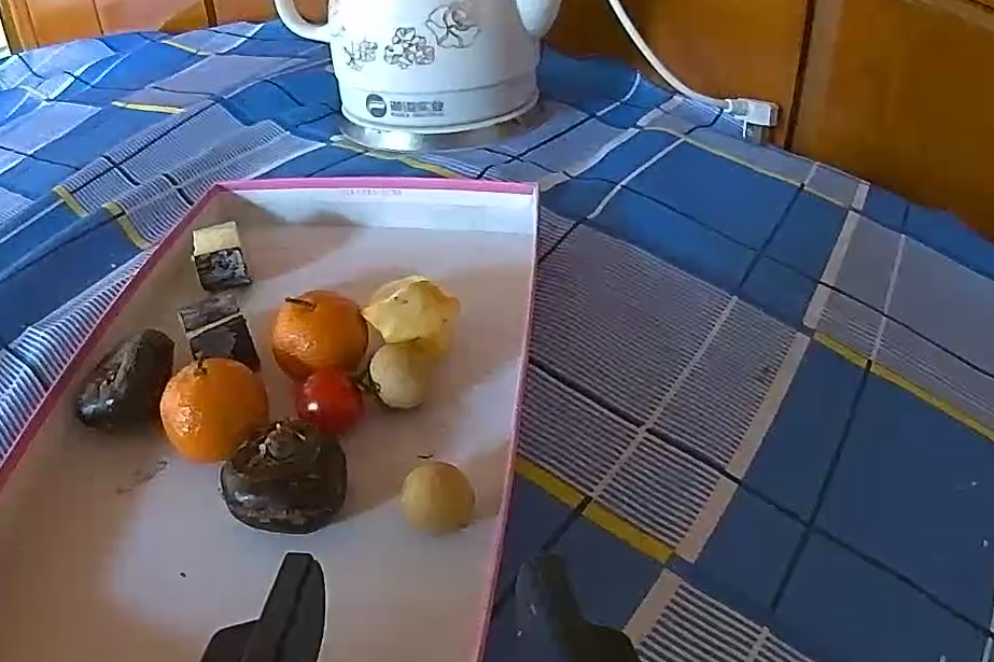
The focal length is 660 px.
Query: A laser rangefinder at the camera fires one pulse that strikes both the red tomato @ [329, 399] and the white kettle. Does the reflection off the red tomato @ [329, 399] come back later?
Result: no
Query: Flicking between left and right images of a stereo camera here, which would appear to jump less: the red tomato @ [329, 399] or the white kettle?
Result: the white kettle
